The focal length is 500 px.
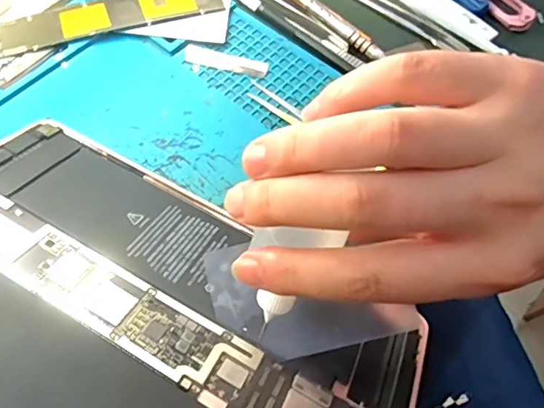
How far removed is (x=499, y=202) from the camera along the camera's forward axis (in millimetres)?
162

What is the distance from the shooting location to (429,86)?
0.549 feet

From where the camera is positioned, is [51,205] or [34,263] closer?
[34,263]

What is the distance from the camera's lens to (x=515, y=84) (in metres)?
0.170

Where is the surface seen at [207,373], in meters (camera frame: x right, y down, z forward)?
(-0.028, 0.071, 0.210)

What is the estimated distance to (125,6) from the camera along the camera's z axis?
347 mm

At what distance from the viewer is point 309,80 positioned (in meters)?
0.347

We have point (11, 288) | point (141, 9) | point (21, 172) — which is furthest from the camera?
point (141, 9)

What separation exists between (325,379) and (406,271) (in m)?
0.082

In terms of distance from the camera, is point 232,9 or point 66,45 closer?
point 66,45

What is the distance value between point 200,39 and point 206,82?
3.6 centimetres

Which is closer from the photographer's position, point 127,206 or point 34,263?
point 34,263

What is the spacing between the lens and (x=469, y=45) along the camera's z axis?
38.1 cm

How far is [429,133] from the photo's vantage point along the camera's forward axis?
6.09 inches

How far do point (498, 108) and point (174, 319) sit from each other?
0.152m

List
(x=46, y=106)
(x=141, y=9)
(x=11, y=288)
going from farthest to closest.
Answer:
(x=141, y=9), (x=46, y=106), (x=11, y=288)

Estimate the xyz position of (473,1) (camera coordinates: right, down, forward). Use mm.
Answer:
(146, -150, 391)

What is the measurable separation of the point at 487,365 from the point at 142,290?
440 mm

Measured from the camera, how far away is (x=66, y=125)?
29.8cm

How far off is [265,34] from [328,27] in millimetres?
45

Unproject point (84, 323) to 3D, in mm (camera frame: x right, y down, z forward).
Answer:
(-80, 51, 206)

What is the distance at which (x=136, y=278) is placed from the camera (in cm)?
23.3

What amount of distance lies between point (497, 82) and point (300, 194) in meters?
0.071
